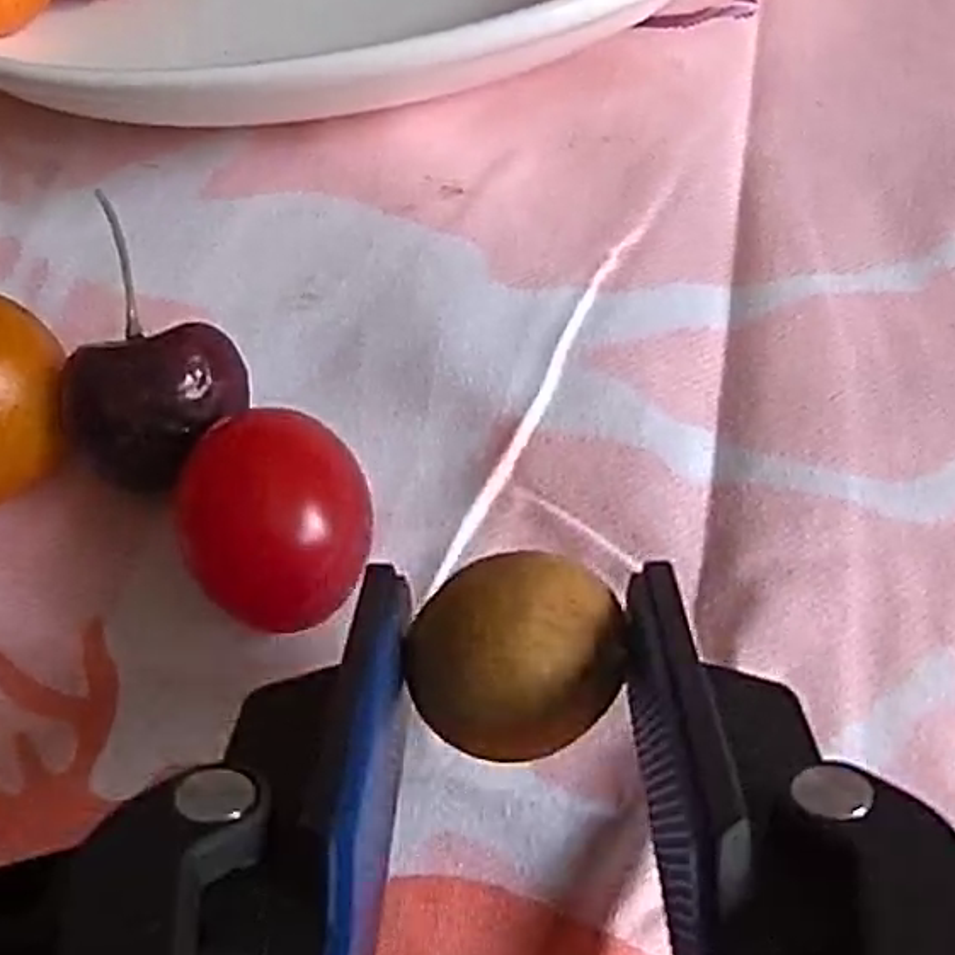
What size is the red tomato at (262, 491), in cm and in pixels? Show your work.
True size ≈ 3.1 cm
Opposite edges: (233, 417), (316, 624)
Size in pixels = √((316 − 233)² + (624 − 417)²) = 223 px
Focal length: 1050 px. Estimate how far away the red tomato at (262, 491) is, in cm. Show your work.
Depth = focal length × true size ÷ size in pixels = 1050 × 3.1 ÷ 223 = 14.6 cm
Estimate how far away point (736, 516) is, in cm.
15.8
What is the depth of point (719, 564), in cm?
15.3
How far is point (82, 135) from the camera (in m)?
0.22
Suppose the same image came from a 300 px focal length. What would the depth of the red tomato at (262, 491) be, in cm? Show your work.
Depth = focal length × true size ÷ size in pixels = 300 × 3.1 ÷ 223 = 4.2 cm
